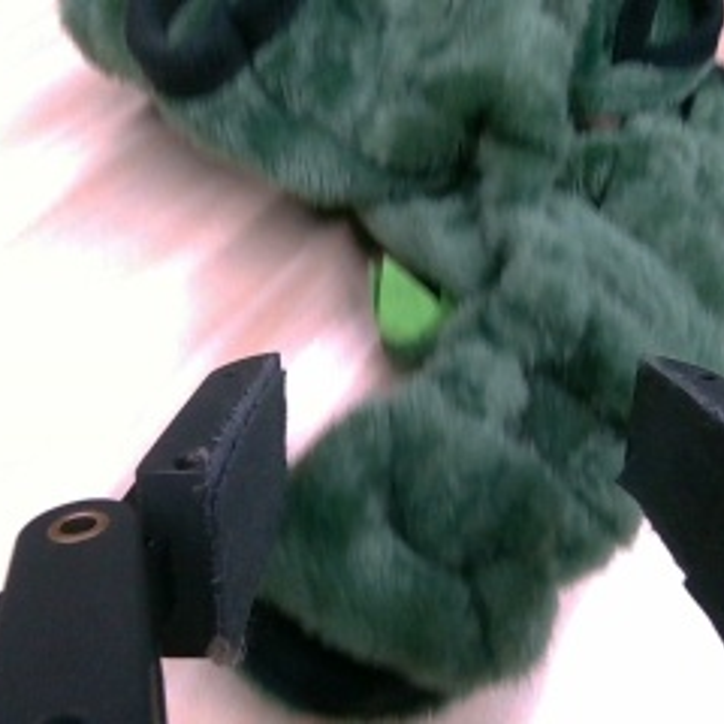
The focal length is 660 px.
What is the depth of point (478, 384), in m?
0.12
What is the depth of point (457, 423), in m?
0.11
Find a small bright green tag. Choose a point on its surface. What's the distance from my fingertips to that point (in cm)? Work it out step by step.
Where the fingertips would meet: pixel (457, 405), depth ≈ 11.4 cm
Small bright green tag: pixel (408, 309), depth ≈ 15.7 cm
Forward = object depth − fingertip depth = 15.7 − 11.4 = 4.3 cm
Right of the fingertips ≈ -0.8 cm
Down from the fingertips ≈ -2.0 cm
Total distance = √(forward² + right² + down²) = √(4.3² + (-0.8)² + (-2.0)²) = 4.8 cm
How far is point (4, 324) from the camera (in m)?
0.15
